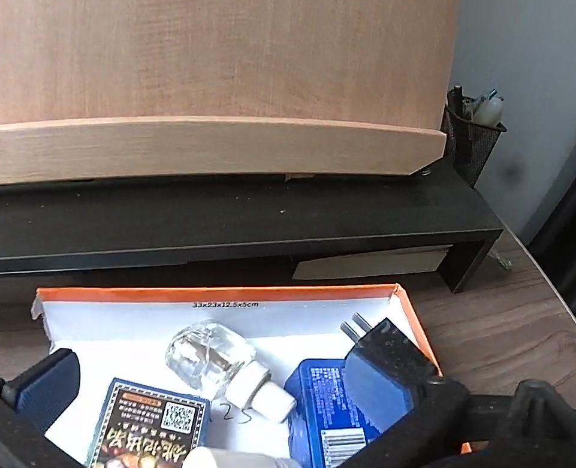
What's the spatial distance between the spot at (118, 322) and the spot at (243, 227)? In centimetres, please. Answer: 9.4 cm
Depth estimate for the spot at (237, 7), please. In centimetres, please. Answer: 24.5 cm
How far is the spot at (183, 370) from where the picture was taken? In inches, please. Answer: 9.8 in
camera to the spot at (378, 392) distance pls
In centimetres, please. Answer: 11.5 cm
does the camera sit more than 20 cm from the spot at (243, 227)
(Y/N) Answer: Y
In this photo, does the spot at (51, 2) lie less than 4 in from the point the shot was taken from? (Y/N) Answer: N
